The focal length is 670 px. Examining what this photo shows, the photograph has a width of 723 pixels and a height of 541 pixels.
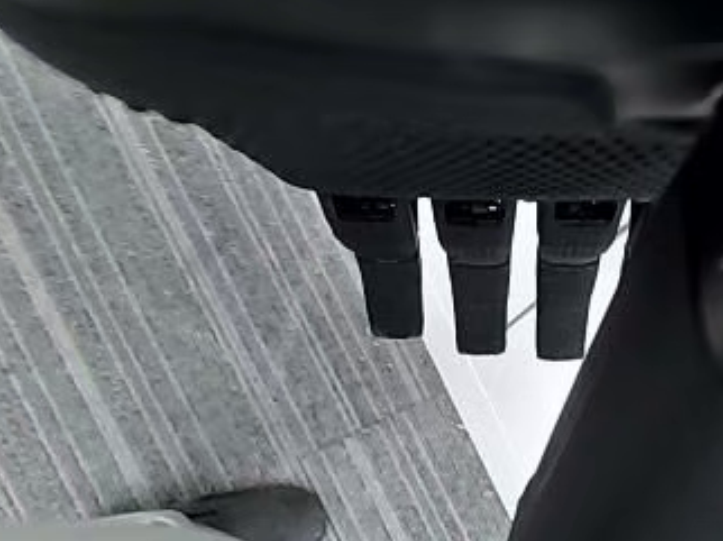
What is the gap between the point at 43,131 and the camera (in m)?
0.669

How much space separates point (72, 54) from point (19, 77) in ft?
2.241

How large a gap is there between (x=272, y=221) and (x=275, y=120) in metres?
0.607

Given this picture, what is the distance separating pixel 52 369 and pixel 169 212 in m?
0.162

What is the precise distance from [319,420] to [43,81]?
36.5 centimetres

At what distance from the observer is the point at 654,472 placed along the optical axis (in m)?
0.043

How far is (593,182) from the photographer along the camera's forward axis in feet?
0.254

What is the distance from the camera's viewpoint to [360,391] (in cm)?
62.8

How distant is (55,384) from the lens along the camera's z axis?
604mm

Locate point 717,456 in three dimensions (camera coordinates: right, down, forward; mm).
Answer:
(24, 12, 40)

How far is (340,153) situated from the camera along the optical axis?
7.7cm

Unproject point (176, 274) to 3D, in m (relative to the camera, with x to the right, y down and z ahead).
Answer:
(-0.154, 0.008, 0.643)

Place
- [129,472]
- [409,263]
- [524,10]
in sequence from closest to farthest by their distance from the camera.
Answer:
[524,10] < [409,263] < [129,472]

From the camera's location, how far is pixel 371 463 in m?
0.607

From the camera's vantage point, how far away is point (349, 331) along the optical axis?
0.645 m

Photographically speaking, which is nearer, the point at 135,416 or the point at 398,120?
the point at 398,120

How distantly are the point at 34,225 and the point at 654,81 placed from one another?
65.7cm

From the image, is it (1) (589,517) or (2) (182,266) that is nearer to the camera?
(1) (589,517)

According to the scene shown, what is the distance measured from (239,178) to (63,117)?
143mm

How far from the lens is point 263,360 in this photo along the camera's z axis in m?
0.628

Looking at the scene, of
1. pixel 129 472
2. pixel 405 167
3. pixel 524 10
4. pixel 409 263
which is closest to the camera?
pixel 524 10

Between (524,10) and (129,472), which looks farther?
(129,472)

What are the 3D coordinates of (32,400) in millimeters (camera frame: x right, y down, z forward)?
(-254, 108, 598)
